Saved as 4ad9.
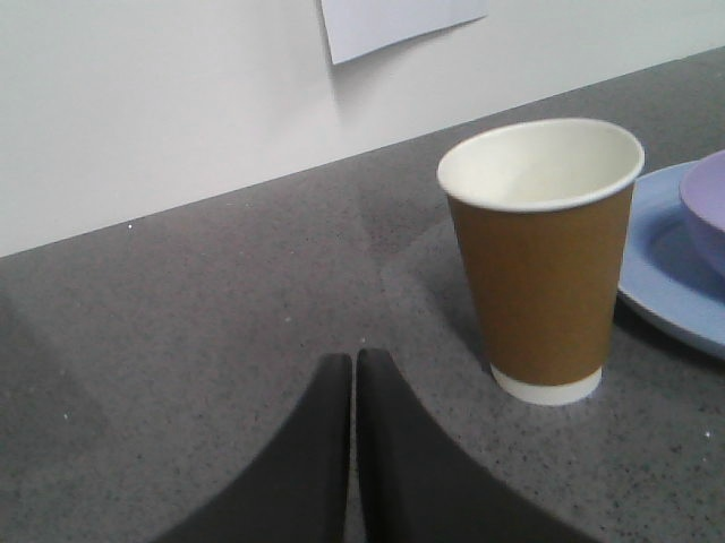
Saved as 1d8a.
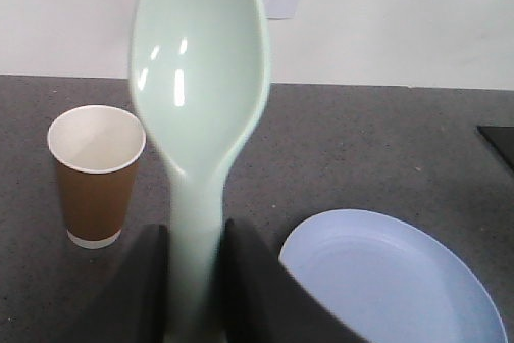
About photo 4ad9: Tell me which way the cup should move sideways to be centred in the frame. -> Left
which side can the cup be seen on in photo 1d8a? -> Left
